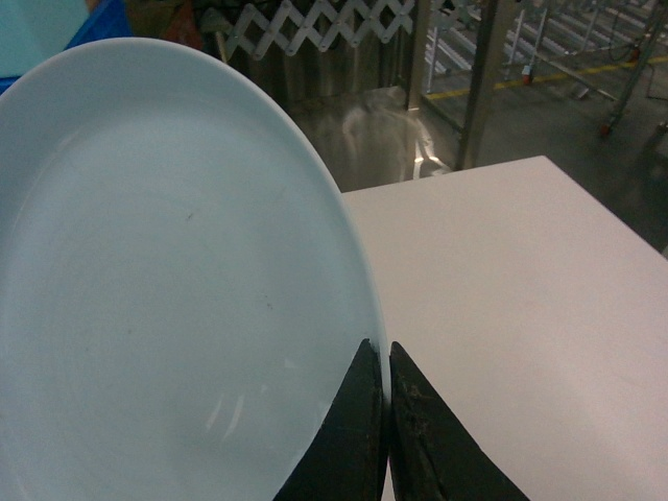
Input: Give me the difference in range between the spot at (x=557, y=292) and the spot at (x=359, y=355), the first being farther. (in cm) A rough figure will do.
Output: ~39 cm.
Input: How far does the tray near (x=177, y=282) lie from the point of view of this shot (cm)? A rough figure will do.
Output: ~13 cm.
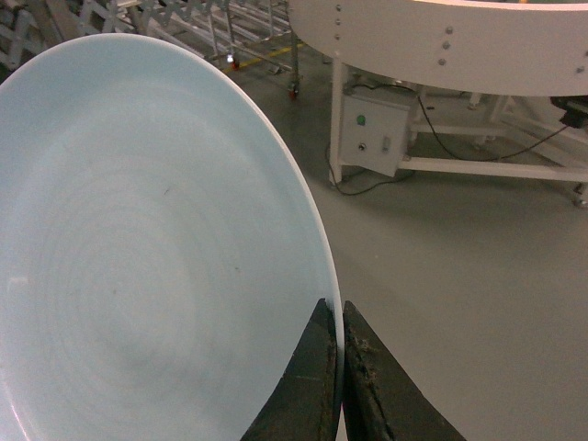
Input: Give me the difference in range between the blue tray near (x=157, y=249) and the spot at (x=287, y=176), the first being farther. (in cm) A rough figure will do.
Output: ~3 cm.
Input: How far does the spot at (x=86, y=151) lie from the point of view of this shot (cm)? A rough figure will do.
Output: ~14 cm.
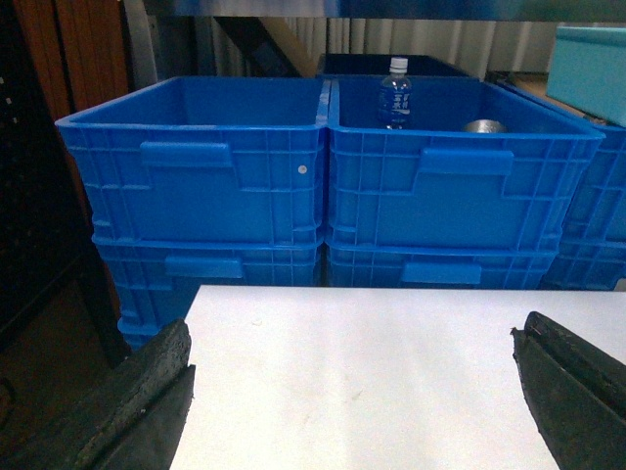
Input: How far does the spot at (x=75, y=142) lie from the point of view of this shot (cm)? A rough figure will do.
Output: ~45 cm.
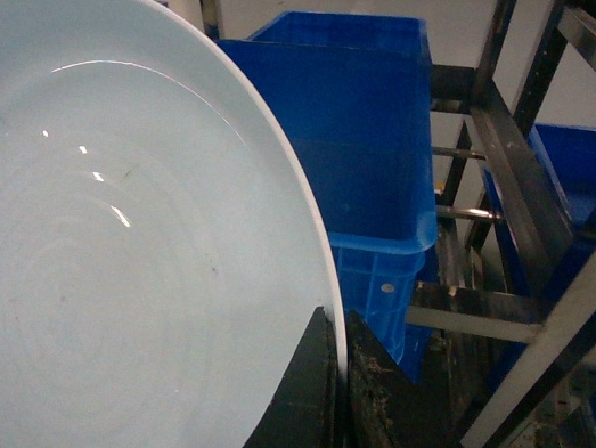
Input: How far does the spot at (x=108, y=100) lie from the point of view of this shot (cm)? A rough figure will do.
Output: ~13 cm.
